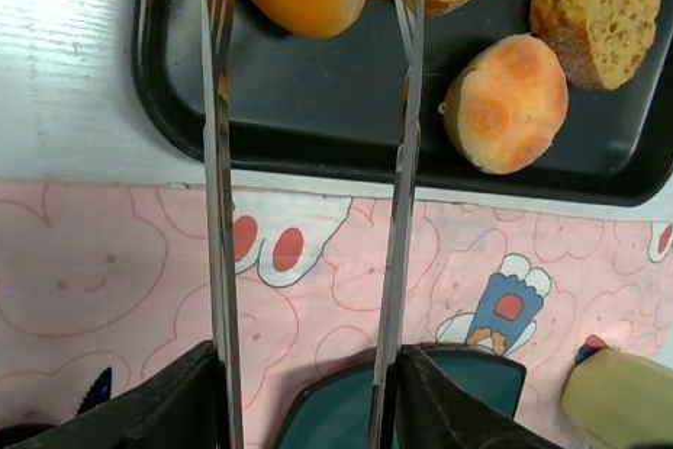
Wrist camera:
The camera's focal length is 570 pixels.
If the camera wanted to lean toward the bread at (595, 6), which way would it lean, right or left?
Right
Which side of the image centre has room free of the round orange bun at (505, 108), right or left?
Left
If the photo were mistakenly rotated 180 degrees and then flipped top-to-bottom, which side of centre would the bread at (595, 6) be on, right or left?
Left
